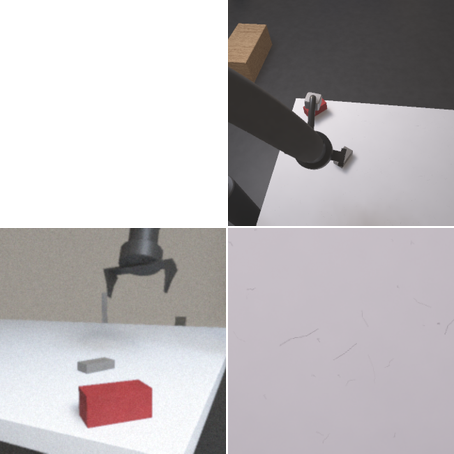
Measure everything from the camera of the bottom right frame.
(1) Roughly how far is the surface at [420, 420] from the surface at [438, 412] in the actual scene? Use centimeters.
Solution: The distance is about 0.9cm.
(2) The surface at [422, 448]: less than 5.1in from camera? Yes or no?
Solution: No
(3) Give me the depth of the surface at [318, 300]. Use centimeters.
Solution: Somewhere near 25.8cm.
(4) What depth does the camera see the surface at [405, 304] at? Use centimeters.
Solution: Depth: 25.1cm.
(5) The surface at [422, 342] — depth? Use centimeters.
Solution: The depth is 25.1cm.
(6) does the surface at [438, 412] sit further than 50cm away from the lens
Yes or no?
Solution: No
